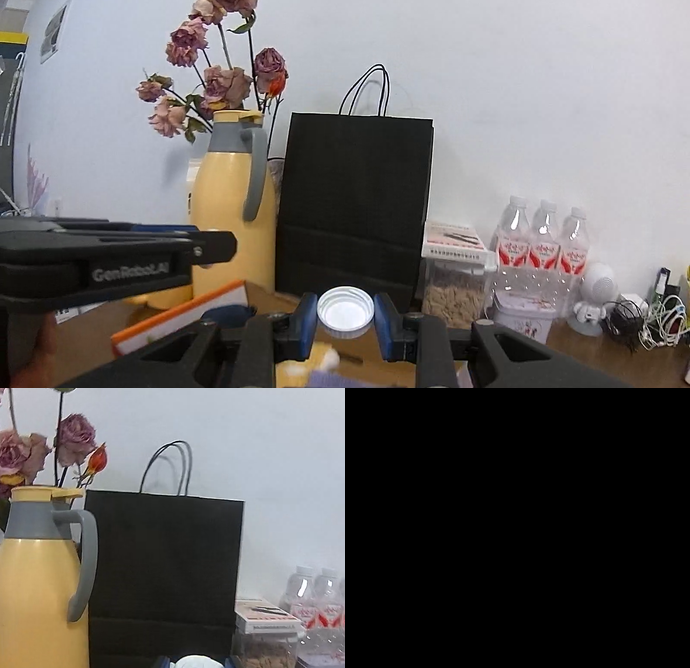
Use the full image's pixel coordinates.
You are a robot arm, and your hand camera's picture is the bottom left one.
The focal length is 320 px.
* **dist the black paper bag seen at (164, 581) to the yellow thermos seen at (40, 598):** 21.0 cm
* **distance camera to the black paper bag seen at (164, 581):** 49.5 cm
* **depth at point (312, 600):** 59.2 cm
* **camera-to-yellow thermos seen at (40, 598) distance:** 33.8 cm
